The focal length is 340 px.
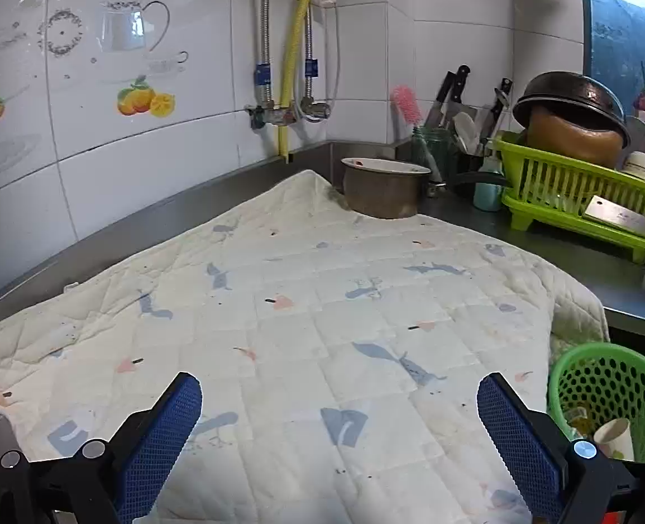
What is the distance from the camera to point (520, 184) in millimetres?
596

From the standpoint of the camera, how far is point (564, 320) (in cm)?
43.0

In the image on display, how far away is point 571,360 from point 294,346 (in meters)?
0.399

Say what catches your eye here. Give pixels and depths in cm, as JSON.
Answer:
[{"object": "metal pot", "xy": [384, 186], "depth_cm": 63.2}, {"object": "white quilted cloth", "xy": [280, 342], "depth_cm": 36.5}, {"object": "paper cup", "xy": [615, 437], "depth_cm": 33.7}, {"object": "lime dish rack", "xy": [582, 192], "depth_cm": 51.9}]

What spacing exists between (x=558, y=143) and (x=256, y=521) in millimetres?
726

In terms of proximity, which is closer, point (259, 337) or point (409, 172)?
point (259, 337)

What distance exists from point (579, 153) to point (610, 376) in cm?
40.7

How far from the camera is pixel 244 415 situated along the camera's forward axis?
27.9 cm

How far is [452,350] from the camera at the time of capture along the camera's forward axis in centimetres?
33.8

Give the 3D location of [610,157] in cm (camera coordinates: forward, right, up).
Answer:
(47.4, 55.5, 21.5)

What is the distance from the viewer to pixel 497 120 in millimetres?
800

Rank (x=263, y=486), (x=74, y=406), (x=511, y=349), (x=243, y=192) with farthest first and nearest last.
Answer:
(x=243, y=192) → (x=511, y=349) → (x=74, y=406) → (x=263, y=486)

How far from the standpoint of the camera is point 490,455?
8.86 inches

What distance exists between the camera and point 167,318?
1.316 feet

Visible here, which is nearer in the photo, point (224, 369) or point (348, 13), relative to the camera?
point (224, 369)

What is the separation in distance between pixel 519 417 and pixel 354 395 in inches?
9.33

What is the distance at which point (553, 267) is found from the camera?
47.0 centimetres

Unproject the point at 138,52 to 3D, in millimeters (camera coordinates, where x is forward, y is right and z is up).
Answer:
(357, -253, 287)
